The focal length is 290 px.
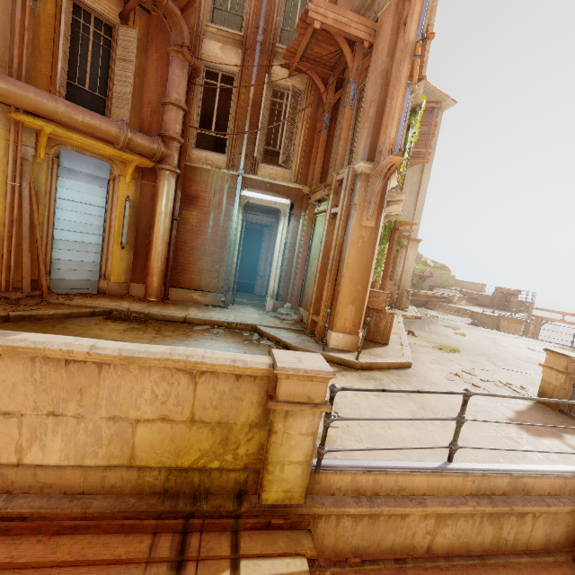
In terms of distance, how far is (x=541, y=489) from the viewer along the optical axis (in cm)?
373

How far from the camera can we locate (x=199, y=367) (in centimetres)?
273

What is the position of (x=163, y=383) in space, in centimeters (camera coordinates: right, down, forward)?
(-118, 91, 273)

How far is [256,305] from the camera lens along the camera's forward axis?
11141mm

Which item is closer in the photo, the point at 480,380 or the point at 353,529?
the point at 353,529

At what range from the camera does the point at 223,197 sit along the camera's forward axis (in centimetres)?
952

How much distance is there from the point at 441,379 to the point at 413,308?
529 inches

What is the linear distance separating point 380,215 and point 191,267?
20.3ft

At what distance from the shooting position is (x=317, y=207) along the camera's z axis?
9602mm

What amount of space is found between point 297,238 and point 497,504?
8217 millimetres

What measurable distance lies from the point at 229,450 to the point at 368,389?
1.58 m

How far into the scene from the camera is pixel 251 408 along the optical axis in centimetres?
292

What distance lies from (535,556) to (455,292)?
89.7 ft

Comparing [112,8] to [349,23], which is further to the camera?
[112,8]

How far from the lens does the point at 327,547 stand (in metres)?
3.17

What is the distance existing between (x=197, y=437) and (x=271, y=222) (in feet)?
34.2

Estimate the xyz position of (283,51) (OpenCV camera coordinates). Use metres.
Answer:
(-0.13, -7.86, 9.59)

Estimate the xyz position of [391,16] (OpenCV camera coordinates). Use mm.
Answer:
(2432, -6349, 6738)

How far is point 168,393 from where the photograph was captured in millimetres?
2754

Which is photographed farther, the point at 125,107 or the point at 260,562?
the point at 125,107

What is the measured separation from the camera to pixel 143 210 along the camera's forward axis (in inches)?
359

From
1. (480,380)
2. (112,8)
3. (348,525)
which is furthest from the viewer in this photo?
(112,8)

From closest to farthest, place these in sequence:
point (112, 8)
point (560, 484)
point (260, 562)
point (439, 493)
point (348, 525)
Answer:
point (260, 562), point (348, 525), point (439, 493), point (560, 484), point (112, 8)
